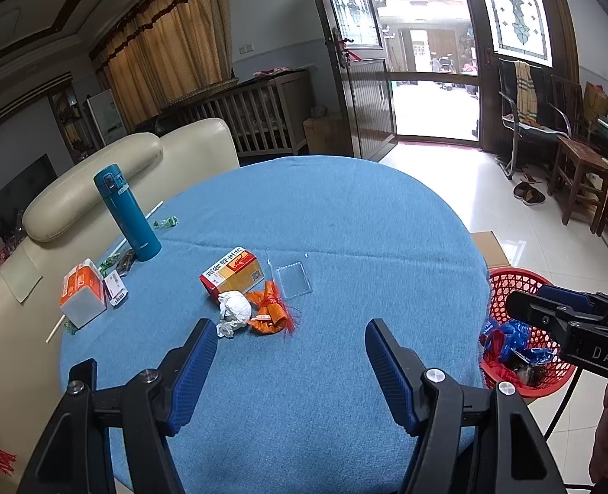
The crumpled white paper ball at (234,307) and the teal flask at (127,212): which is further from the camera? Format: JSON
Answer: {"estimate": "teal flask"}
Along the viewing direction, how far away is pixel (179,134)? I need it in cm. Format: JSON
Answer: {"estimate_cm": 85.4}
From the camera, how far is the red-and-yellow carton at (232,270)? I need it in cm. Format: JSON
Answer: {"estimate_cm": 36.1}
